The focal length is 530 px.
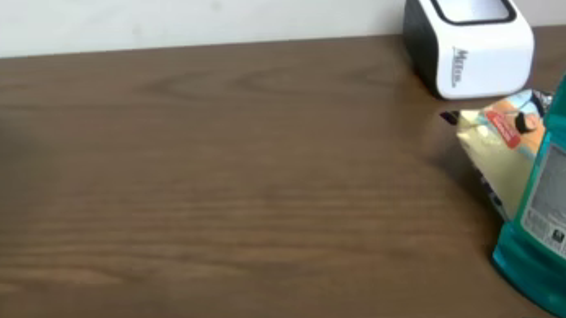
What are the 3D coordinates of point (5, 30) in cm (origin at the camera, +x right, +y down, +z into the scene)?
(-30.3, -14.1, 55.4)

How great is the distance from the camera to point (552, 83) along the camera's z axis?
52.6cm

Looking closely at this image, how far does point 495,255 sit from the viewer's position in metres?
0.324

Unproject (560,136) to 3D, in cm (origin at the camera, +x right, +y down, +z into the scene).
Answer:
(13.1, -1.1, 26.2)

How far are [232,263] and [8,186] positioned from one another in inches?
7.36

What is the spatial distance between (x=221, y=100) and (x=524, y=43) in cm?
27.0

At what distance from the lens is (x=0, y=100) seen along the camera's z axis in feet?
1.596

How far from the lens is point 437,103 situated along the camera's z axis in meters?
0.492

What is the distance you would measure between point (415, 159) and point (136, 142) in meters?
0.224

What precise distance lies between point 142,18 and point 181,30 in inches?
1.75

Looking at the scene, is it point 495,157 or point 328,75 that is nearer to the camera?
point 495,157

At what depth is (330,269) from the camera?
0.322 m

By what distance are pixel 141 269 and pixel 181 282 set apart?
2.8 centimetres

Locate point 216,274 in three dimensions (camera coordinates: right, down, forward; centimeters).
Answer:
(-4.1, 6.9, 31.5)

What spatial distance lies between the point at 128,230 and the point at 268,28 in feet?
1.095

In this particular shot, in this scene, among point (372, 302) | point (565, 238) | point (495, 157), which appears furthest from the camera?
point (495, 157)

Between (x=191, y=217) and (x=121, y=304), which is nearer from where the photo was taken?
(x=121, y=304)

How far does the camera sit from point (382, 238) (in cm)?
34.5

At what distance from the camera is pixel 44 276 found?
30.8 cm

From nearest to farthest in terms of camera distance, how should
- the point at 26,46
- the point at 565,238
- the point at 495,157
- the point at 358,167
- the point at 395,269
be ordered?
the point at 565,238 < the point at 395,269 < the point at 495,157 < the point at 358,167 < the point at 26,46

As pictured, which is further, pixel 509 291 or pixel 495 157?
pixel 495 157

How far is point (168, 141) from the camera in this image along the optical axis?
43.3 centimetres

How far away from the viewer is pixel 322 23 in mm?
608
